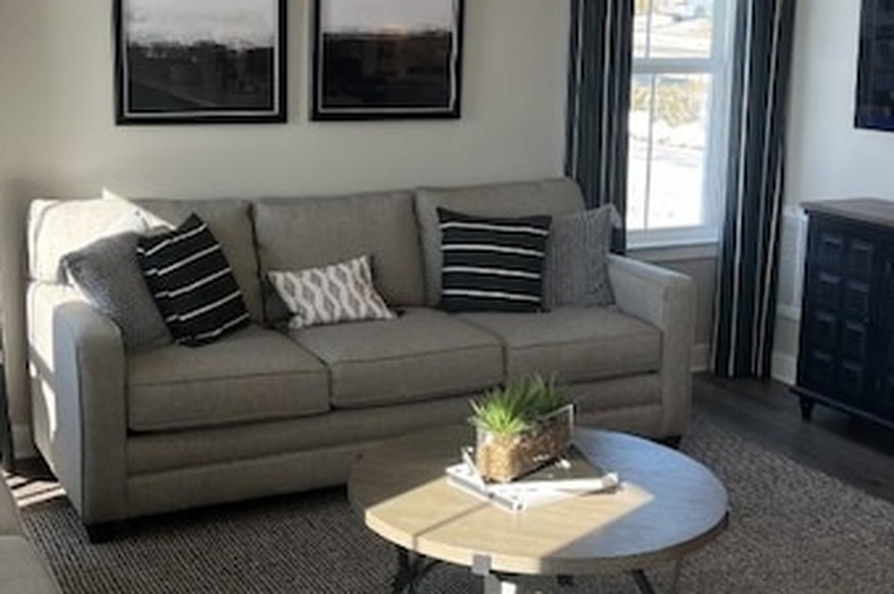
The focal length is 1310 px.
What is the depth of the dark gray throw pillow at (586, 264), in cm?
481.2
